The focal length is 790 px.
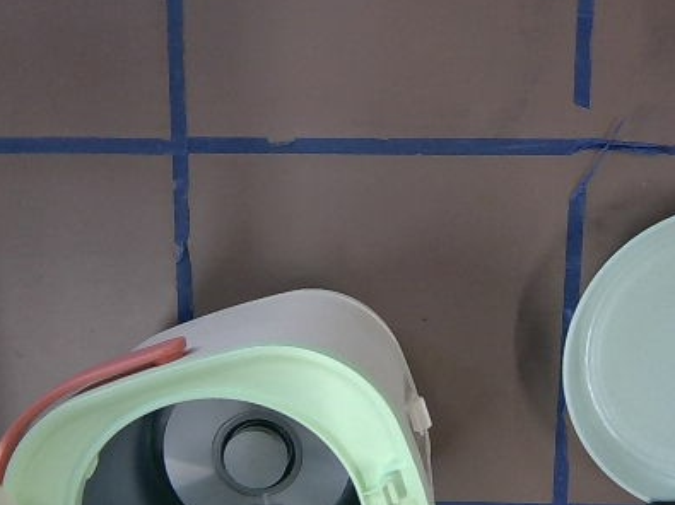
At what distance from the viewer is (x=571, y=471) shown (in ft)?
1.668

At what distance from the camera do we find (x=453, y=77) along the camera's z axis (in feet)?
1.539

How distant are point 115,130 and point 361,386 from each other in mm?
248

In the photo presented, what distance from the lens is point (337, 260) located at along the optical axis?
0.500 meters

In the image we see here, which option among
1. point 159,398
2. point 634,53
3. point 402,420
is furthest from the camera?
point 634,53

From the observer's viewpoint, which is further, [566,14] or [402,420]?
[566,14]

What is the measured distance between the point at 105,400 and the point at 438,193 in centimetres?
23.5

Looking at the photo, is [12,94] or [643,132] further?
[12,94]

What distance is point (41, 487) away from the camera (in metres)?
0.365

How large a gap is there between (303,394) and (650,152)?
0.885 feet

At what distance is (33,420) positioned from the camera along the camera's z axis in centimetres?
37.9

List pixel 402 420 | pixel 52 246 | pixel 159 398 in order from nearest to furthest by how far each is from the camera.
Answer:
1. pixel 159 398
2. pixel 402 420
3. pixel 52 246

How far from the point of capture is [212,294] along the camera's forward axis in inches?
20.21

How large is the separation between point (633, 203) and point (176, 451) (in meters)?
0.310

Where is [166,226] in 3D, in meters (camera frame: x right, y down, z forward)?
(-0.107, -0.017, 0.508)

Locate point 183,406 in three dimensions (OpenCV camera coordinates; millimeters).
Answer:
(-88, 89, 467)

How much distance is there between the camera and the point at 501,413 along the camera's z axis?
507mm

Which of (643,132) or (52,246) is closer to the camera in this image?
(643,132)

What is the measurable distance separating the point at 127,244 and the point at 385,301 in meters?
0.167

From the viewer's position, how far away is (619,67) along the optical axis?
456 millimetres

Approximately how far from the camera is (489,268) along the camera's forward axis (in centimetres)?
48.9

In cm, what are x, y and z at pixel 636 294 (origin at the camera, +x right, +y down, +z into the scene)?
(18.3, 2.6, 47.0)

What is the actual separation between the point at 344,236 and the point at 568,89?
163 mm
